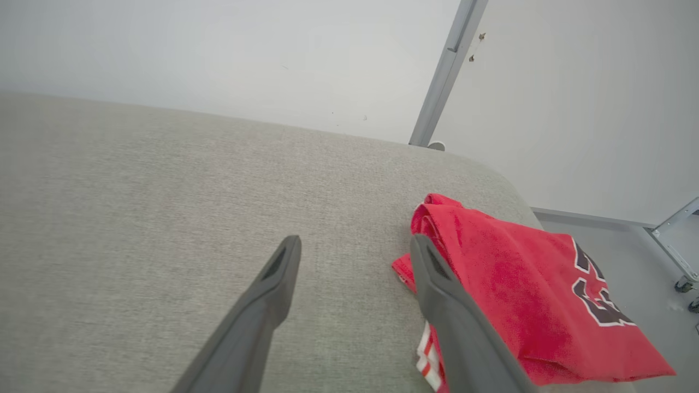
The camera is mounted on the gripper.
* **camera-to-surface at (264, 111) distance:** 527 mm
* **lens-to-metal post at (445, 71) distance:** 502 mm
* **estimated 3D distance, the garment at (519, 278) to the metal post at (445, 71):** 438 mm
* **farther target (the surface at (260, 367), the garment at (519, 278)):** the garment at (519, 278)
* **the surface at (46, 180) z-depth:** 215 mm
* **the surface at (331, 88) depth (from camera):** 508 mm
